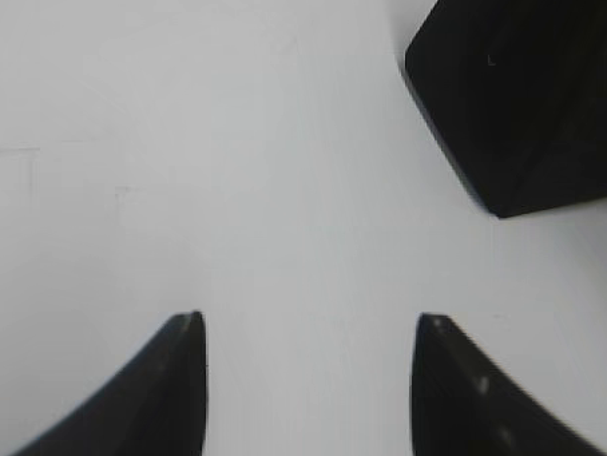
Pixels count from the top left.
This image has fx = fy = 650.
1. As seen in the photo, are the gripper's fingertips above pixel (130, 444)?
yes
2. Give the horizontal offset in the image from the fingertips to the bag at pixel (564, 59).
right: 123mm
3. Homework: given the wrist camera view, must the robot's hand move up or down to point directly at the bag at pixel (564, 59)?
up
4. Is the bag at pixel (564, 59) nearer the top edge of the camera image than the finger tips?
yes
